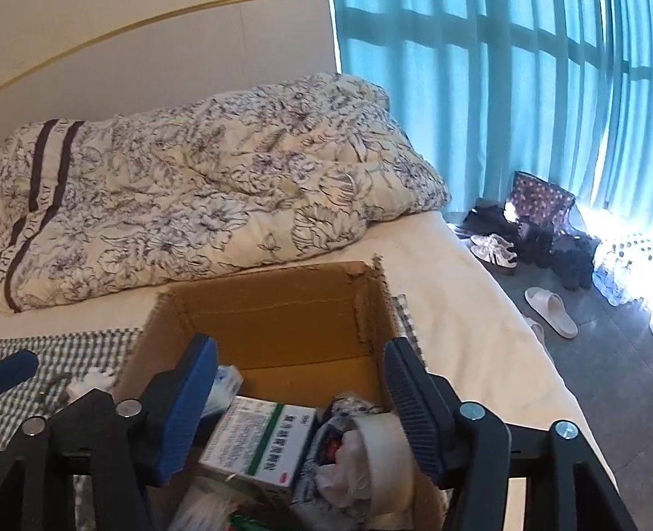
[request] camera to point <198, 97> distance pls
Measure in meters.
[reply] ~1.120 meters
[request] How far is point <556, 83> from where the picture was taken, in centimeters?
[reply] ~130.6 centimeters
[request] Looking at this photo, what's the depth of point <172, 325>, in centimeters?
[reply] ~33.8 centimeters
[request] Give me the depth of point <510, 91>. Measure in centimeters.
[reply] ~132.2 centimeters
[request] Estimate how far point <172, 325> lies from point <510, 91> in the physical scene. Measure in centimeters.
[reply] ~168.4 centimeters
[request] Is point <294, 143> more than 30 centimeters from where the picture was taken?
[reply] yes
